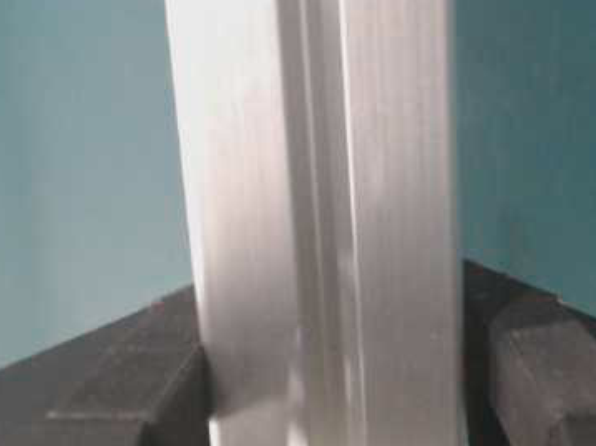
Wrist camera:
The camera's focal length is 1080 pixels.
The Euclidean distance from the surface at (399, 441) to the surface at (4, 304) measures 18 centimetres.
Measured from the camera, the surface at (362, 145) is 11 centimetres away.
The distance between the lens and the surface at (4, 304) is 27 centimetres.
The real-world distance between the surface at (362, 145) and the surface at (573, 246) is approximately 15 centimetres.
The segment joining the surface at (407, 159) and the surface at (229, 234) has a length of 2 centimetres.
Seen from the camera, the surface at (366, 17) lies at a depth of 11 centimetres.
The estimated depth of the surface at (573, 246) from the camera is 25 centimetres.
